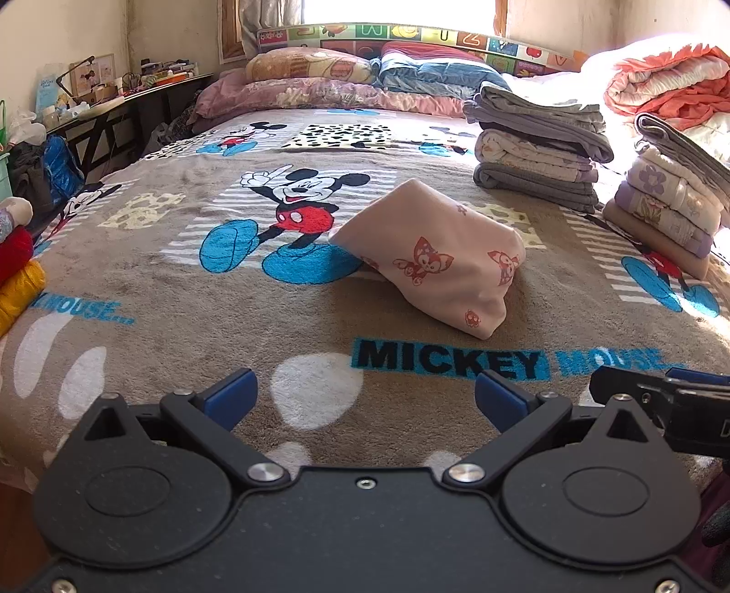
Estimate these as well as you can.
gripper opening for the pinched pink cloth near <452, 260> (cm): 9.9
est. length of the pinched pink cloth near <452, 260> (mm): 154
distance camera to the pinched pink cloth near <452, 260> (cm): 28.4
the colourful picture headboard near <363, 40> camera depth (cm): 138.1
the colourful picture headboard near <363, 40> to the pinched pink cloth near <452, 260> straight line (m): 1.676
